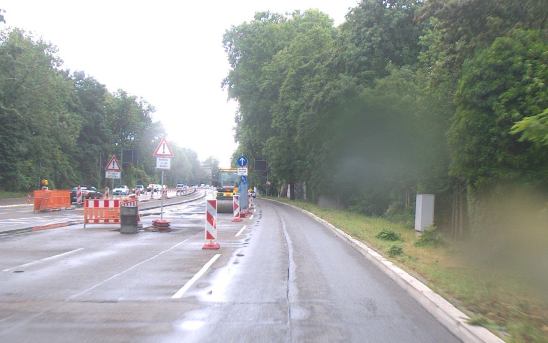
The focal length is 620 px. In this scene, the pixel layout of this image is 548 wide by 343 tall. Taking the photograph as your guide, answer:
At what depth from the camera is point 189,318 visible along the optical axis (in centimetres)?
746

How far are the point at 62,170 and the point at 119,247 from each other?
6397cm

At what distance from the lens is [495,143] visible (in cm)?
1472

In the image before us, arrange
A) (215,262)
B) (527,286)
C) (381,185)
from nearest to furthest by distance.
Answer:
1. (527,286)
2. (215,262)
3. (381,185)

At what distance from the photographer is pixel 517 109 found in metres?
13.9

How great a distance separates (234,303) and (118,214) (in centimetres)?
1683

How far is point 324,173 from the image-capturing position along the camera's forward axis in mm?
50176

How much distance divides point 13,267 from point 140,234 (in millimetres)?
8587

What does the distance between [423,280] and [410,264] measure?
83.4 inches

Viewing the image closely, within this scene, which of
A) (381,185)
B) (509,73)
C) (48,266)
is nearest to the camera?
(48,266)

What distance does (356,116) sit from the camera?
4479 centimetres

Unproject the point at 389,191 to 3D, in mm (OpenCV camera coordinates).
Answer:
(6283, 1027, 33346)

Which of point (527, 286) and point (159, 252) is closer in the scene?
point (527, 286)

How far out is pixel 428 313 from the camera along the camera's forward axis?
7794 mm

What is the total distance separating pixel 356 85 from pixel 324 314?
36.7m

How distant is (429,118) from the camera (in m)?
21.0

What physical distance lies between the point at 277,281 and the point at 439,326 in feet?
12.4

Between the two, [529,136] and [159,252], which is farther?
[159,252]

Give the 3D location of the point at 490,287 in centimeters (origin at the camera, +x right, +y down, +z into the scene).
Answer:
(302, 155, 842)

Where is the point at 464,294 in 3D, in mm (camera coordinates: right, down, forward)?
(2577, 1577, 8158)

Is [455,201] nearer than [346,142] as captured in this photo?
Yes

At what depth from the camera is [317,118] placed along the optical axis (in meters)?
51.1

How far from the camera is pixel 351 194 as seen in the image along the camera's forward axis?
52.5 m
